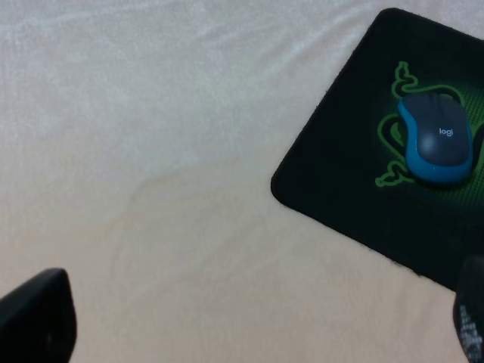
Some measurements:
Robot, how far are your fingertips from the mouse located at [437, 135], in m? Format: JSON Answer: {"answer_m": 0.299}
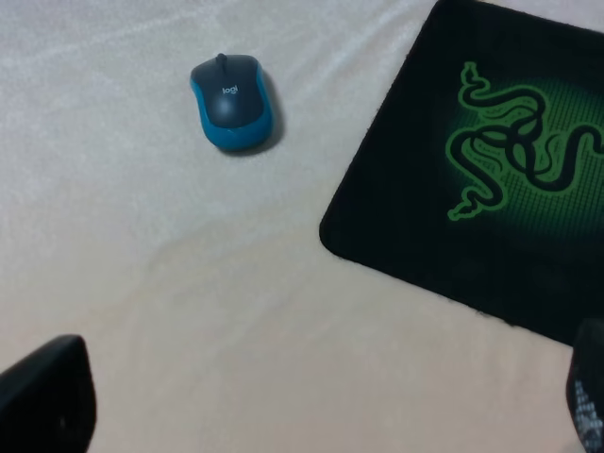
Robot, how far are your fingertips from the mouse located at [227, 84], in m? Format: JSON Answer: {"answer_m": 0.330}
